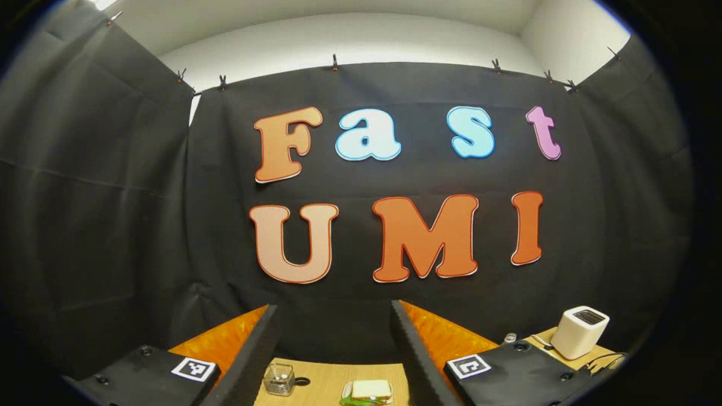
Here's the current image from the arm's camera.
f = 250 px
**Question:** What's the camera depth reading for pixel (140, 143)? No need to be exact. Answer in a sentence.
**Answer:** Pixel (140, 143) has a depth from the camera of 0.46 m.

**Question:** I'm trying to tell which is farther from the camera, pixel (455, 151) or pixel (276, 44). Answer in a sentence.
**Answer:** In this photo, of pixel (455, 151) and pixel (276, 44), the more distant one is pixel (276, 44).

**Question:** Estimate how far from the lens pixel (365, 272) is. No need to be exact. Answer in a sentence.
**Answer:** Along the camera's viewing axis, pixel (365, 272) is 0.71 m out.

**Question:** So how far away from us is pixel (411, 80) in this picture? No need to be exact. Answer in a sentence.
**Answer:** From the lens, pixel (411, 80) is about 0.77 m away.

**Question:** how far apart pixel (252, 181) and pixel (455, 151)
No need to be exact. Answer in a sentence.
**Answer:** Pixel (252, 181) and pixel (455, 151) are 0.67 m apart.

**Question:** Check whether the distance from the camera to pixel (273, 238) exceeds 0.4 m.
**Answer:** yes

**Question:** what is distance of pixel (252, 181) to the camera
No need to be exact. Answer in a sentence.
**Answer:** Pixel (252, 181) is at a depth of 0.73 m.

